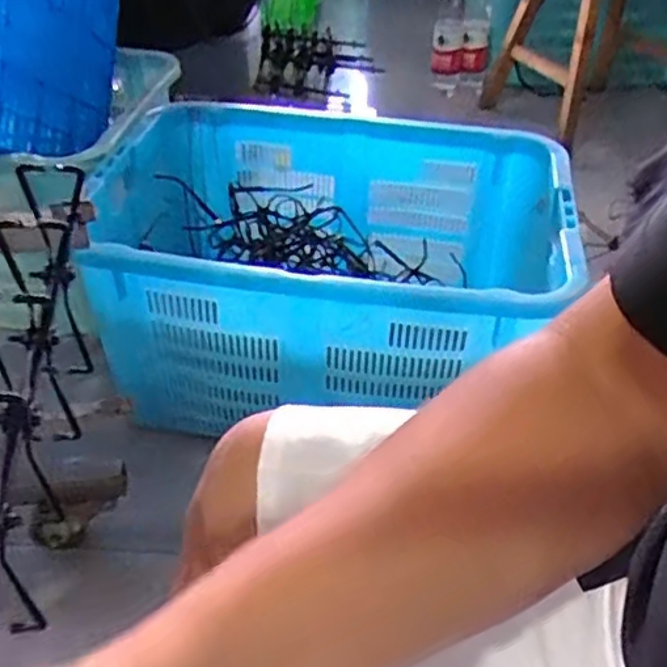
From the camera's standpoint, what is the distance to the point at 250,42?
1.636 meters

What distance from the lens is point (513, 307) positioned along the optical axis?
0.858m

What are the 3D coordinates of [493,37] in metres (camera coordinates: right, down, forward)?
(0.441, -0.816, 2.105)

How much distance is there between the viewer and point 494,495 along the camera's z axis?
28.5 cm

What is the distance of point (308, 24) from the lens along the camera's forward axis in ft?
7.390

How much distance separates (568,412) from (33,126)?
45.07 inches

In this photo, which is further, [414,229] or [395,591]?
[414,229]

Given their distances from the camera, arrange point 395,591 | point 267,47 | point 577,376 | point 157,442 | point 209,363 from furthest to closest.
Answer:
1. point 267,47
2. point 157,442
3. point 209,363
4. point 577,376
5. point 395,591

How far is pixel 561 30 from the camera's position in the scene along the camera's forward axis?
192.4 centimetres

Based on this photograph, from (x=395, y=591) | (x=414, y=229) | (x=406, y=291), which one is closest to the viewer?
(x=395, y=591)

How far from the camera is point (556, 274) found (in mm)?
1019

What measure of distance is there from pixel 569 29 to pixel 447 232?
986mm

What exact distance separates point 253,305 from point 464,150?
53.3 centimetres

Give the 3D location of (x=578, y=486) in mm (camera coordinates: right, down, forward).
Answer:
(95, 60, 293)

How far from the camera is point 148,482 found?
1054 millimetres

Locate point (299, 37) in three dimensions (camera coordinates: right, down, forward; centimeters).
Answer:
(-9.7, -84.0, 216.6)

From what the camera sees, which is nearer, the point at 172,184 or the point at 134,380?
the point at 134,380

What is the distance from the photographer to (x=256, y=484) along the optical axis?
57.0 cm

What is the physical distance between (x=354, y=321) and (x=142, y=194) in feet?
1.504

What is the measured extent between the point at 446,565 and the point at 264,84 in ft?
6.356

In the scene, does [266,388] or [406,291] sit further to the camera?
[266,388]

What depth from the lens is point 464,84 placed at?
2.158 metres

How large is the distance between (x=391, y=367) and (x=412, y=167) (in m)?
0.445
